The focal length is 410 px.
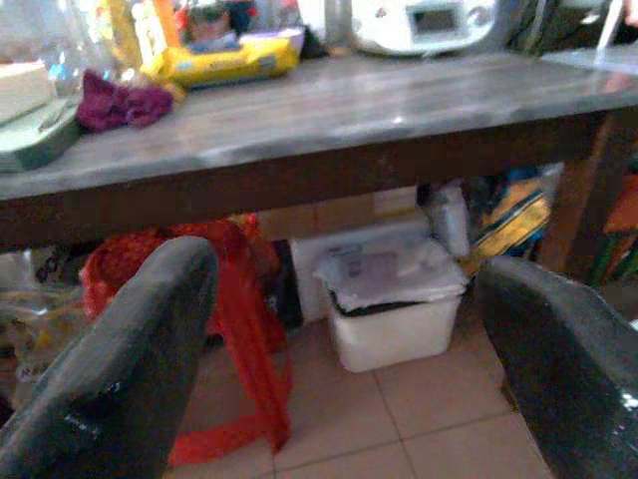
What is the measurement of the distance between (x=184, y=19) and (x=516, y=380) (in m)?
0.94

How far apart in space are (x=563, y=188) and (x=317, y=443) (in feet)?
2.33

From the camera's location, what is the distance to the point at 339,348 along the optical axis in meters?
1.02

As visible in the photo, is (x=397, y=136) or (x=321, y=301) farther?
(x=321, y=301)

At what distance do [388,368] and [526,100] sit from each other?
748 millimetres

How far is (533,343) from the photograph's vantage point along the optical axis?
0.08 m

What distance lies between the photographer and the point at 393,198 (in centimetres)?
111.1

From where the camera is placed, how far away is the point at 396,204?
1124 mm

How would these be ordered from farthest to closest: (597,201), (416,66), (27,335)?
(27,335) > (416,66) > (597,201)

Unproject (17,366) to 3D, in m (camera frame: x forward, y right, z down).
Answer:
(0.978, -0.727, 0.302)

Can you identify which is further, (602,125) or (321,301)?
(321,301)

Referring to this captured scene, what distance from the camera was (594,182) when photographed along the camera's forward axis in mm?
587

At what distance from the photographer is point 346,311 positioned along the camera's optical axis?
2.960 ft

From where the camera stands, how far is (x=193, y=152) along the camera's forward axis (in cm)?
45.1

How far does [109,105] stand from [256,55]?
0.28 metres

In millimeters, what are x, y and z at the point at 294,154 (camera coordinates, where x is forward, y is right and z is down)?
(453, -29, -96)

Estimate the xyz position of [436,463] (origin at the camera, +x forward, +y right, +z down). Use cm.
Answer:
(84.7, 24.0, 46.4)

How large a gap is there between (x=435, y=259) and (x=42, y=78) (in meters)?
0.84

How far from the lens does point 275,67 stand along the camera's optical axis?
28.78 inches

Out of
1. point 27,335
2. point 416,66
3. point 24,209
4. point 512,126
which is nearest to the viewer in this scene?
point 24,209

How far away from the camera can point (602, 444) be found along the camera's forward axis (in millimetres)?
61

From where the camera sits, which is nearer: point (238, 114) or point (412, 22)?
point (238, 114)

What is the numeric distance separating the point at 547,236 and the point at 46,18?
1089mm
